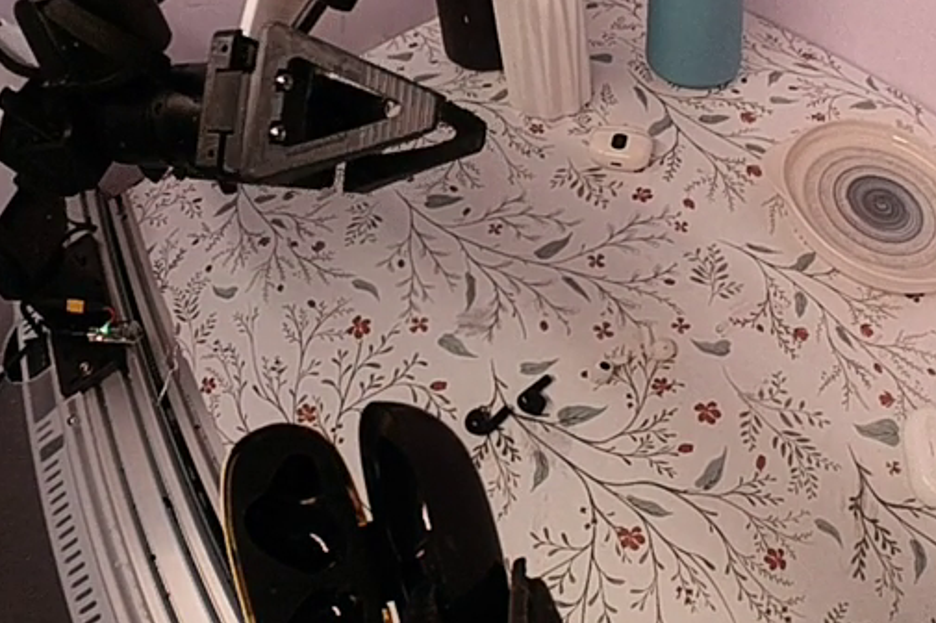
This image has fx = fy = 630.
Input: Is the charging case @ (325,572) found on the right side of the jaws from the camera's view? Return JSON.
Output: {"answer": false}
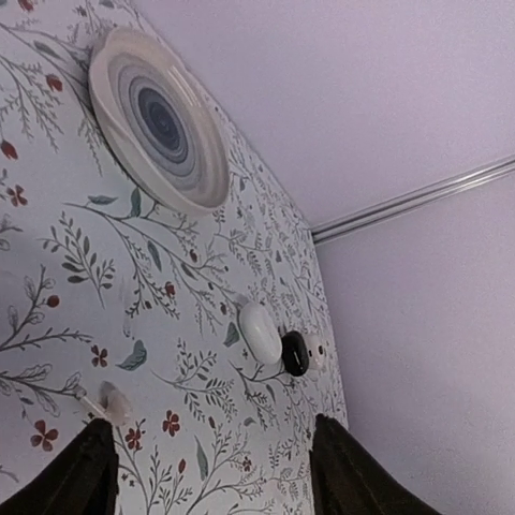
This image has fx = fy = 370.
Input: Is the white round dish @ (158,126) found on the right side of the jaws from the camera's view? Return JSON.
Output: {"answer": false}
